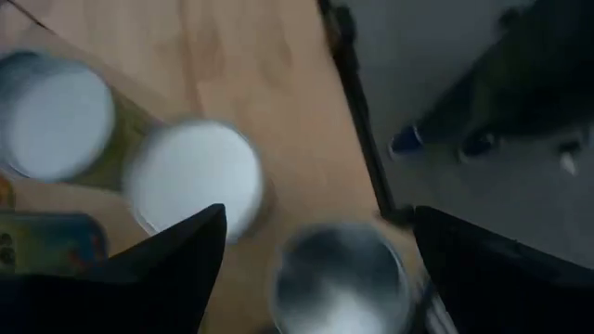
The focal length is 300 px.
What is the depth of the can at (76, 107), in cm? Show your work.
Actual span ≈ 6.7 cm
Edge pixels: (68, 182), (81, 64)
Apparent span = √((81 - 68)² + (182 - 64)²) = 119 px
Depth = focal length · actual span / apparent span = 300 · 6.7 / 119 = 16.9 cm
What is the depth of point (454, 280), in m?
0.085
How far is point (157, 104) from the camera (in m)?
0.414
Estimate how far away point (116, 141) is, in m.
0.164
